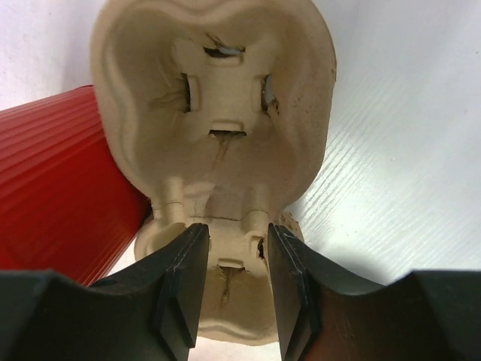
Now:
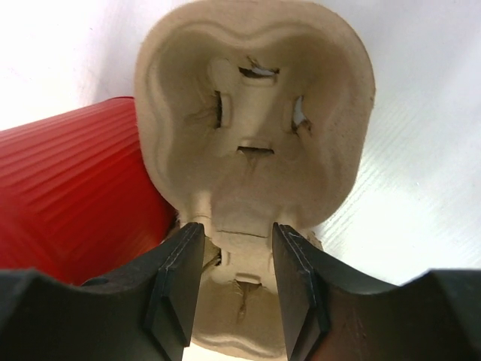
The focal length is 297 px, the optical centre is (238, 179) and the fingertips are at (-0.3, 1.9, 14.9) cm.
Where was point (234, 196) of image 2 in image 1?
[206, 180]
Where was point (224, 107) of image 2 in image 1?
[192, 89]
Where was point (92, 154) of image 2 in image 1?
[53, 143]
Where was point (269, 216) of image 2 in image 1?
[242, 199]
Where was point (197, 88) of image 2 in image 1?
[161, 71]
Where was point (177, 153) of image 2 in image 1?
[145, 139]
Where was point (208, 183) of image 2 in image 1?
[180, 168]
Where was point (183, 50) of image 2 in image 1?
[140, 29]
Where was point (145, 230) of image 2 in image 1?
[116, 219]
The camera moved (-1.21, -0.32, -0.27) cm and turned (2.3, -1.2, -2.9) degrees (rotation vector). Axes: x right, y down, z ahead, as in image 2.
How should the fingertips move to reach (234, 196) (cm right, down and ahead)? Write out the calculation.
Match in image 1: (206, 180)
Lens distortion: small
Corrected for the turn = (206, 180) rotated by (-2.3, 1.2, 2.9) degrees = (212, 190)
Parallax in x = 212 - 234 = -22 px
Pixels from centre = 212 - 238 = -26 px
Depth = (focal length * move right - pixels from centre * move ahead) / parallax = (297 * (-1.21) - (-26) * (-0.27)) / (-22) = (-359.37 - 7.02) / (-22) = -366.39 / (-22) = 16.7 cm
Right of the camera = (x - centre x) * depth / focal length = (234 - 238) * 16.7 / 297 = -0.2 cm
Down from the camera = (y - centre y) * depth / focal length = (196 - 179) * 16.7 / 297 = 1.0 cm
Offset = (right, down, depth) - fingertips = (-0.2, 1.0, 16.7) - (-0.3, 1.9, 14.9) = (0.1, -0.9, 1.8) cm
Between the fingers? no
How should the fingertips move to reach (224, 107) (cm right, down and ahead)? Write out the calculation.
Match in image 1: (192, 89)
Lens distortion: small
Corrected for the turn = (192, 89) rotated by (-2.3, 1.2, 2.9) degrees = (203, 100)
Parallax in x = 203 - 224 = -21 px
Pixels from centre = 203 - 238 = -35 px
Depth = (focal length * move right - pixels from centre * move ahead) / parallax = (297 * (-1.21) - (-35) * (-0.27)) / (-21) = (-359.37 - 9.45) / (-21) = -368.82 / (-21) = 17.6 cm
Right of the camera = (x - centre x) * depth / focal length = (224 - 238) * 17.6 / 297 = -0.8 cm
Down from the camera = (y - centre y) * depth / focal length = (107 - 179) * 17.6 / 297 = -4.3 cm
Offset = (right, down, depth) - fingertips = (-0.8, -4.3, 17.6) - (-0.3, 1.9, 14.9) = (-0.5, -6.2, 2.7) cm
Between the fingers? no
